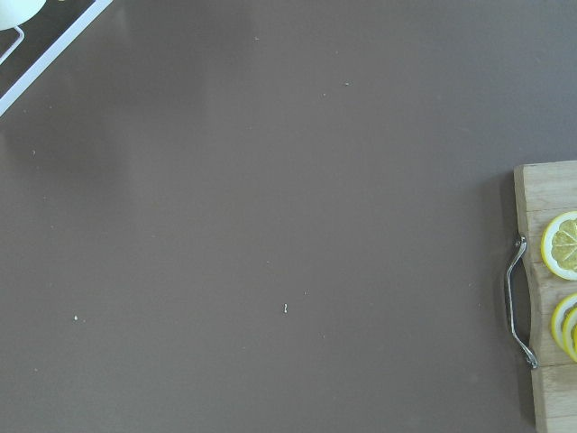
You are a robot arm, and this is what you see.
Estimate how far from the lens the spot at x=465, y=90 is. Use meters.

0.376 metres

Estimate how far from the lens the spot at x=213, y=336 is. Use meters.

0.374 metres

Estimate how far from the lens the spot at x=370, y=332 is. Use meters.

0.374 metres

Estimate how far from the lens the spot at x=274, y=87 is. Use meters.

0.376 metres

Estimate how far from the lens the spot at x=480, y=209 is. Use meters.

0.375 metres

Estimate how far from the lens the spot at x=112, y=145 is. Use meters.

0.375 metres

